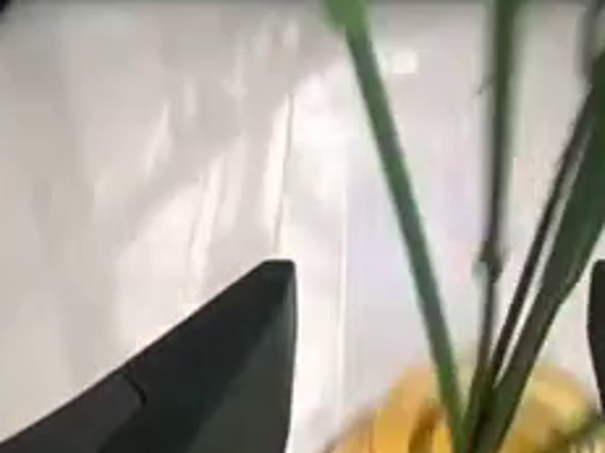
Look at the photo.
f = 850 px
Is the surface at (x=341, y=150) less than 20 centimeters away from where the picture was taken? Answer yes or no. No
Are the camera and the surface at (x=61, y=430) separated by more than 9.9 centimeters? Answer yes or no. No
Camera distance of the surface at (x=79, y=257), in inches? 13.7 inches
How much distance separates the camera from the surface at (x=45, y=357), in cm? 30.7 centimeters
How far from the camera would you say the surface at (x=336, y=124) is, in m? 0.421 meters
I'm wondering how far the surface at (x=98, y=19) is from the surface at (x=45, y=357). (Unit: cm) 27.4 centimeters
